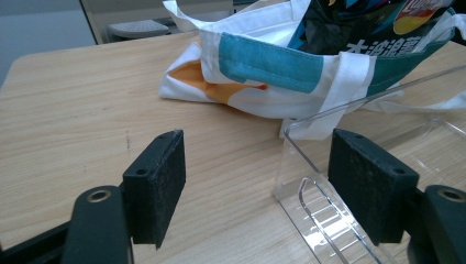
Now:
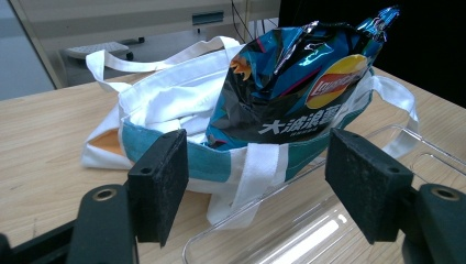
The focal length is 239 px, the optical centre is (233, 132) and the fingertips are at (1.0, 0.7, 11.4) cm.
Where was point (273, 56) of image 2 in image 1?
out of view
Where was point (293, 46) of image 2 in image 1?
out of view
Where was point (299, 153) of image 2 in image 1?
[384, 69]
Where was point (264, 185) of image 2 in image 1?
[353, 90]
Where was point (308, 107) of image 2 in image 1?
[393, 29]
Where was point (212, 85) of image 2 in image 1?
[274, 36]
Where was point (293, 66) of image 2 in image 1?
out of view
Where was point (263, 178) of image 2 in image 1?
[354, 82]
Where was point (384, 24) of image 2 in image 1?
out of view
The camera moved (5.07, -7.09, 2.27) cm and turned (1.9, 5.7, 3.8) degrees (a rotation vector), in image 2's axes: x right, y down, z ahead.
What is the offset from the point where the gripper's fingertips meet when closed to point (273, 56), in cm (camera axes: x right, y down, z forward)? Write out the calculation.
In image 1: out of view, so can't triangulate
Depth ≈ 16.8 cm
Right of the camera = (x - centre x) × depth / focal length = (273 - 233) × 16.8 / 239 = 2.8 cm
Down from the camera = (y - centre y) × depth / focal length = (56 - 132) × 16.8 / 239 = -5.3 cm
Offset = (right, down, depth) - fingertips = (2.8, -5.3, 16.8) - (1.0, 0.7, 11.4) = (1.8, -6.0, 5.4) cm
Would closing now pinch that exact spot? no
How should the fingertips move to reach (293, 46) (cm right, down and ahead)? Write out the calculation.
In image 1: out of view, so can't triangulate
Depth ≈ 15.7 cm
Right of the camera = (x - centre x) × depth / focal length = (293 - 233) × 15.7 / 239 = 3.9 cm
Down from the camera = (y - centre y) × depth / focal length = (46 - 132) × 15.7 / 239 = -5.6 cm
Offset = (right, down, depth) - fingertips = (3.9, -5.6, 15.7) - (1.0, 0.7, 11.4) = (2.9, -6.3, 4.3) cm
Would closing now pinch that exact spot? no
